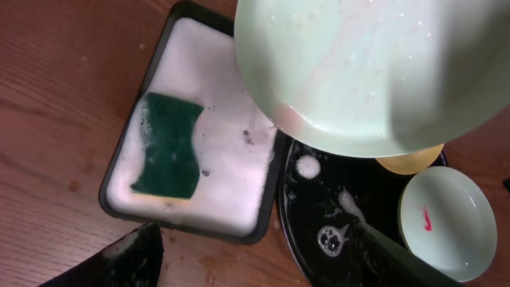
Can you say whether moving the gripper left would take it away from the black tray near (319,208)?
yes
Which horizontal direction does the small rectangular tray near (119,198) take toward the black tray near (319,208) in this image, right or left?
right
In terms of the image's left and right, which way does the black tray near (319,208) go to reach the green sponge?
left
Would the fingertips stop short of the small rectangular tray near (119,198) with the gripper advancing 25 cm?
no
